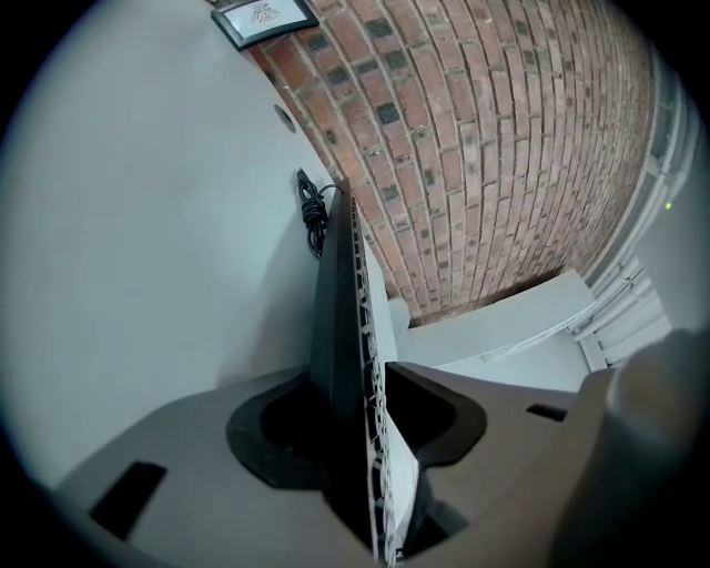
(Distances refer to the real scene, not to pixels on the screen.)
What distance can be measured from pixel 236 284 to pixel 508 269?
102.1 centimetres

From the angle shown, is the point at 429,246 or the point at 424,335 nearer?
the point at 429,246

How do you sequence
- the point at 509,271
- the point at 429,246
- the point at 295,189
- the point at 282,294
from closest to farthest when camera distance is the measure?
the point at 282,294
the point at 295,189
the point at 429,246
the point at 509,271

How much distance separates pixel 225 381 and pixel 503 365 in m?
1.91

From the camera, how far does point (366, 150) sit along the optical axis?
1.046ft

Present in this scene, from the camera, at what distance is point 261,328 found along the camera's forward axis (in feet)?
0.34

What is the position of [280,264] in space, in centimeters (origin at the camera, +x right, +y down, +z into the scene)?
(-6.6, -1.5, 14.1)

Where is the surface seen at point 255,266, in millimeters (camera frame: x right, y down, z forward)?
(-74, -11, 115)

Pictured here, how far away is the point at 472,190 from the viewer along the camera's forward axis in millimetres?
387

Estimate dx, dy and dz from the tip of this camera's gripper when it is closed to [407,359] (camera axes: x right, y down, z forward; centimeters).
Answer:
(28.5, 38.2, 74.6)

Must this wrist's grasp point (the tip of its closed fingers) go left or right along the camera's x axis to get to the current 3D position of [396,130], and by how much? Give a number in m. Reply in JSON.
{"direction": "right", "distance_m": 0.082}

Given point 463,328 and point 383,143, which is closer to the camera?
point 383,143

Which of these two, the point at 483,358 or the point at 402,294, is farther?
the point at 483,358

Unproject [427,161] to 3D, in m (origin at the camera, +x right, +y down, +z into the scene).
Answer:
(0.176, -0.291, 0.336)

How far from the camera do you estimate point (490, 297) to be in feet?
2.86

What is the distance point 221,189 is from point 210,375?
0.12 metres

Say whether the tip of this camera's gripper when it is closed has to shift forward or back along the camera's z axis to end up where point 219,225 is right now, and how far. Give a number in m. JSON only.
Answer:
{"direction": "back", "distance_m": 0.018}

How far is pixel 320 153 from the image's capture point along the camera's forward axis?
1.045 feet

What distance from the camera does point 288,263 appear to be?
0.15 metres

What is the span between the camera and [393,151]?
12.63 inches

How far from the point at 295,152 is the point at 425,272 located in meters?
0.61

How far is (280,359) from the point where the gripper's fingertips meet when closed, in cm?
6.3

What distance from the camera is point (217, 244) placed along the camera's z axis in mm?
89

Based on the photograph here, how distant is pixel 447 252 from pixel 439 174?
0.983 feet

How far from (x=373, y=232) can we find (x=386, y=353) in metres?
0.34

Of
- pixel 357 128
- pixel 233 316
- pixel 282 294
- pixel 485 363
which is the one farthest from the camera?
pixel 485 363

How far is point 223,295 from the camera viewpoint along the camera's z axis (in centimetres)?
8.6
